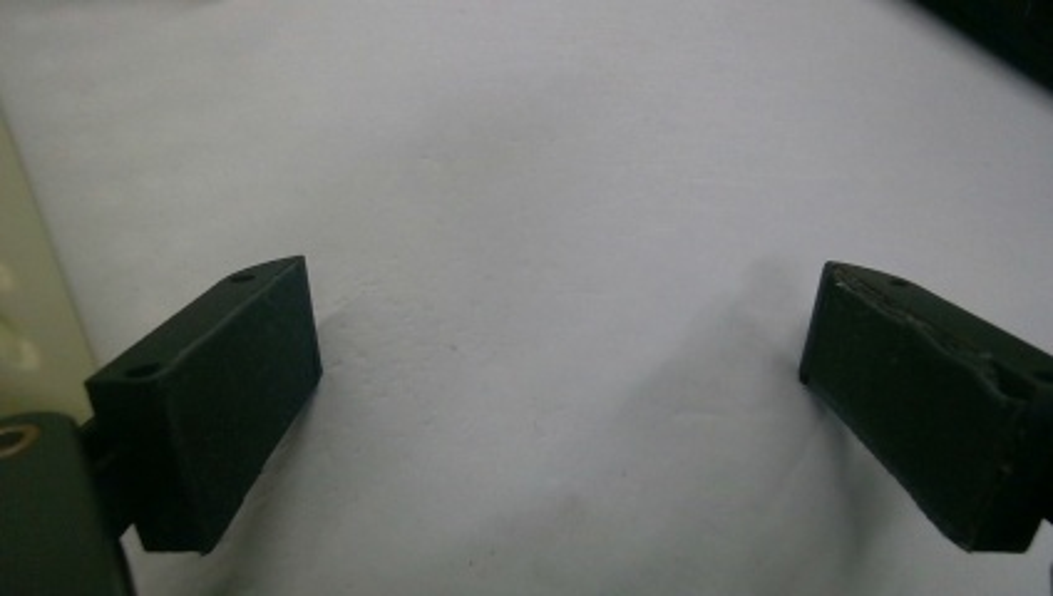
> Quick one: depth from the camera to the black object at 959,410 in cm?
About 6.4 centimeters
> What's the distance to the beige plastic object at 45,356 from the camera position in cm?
About 8.3 centimeters
